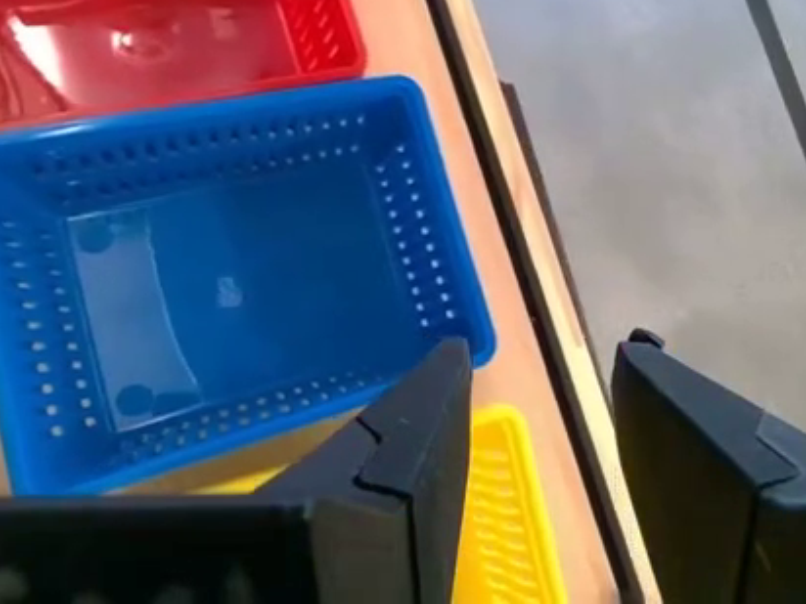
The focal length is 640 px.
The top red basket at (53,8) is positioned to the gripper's left.
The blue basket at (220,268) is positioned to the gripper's left.
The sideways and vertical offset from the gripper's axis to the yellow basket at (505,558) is 0cm left and 16cm down.
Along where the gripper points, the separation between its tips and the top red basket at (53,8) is 22cm.
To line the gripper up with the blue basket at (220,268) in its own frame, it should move 13cm left and 5cm down.
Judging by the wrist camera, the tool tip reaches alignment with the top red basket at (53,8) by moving up.
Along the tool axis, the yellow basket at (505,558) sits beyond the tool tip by 11cm.
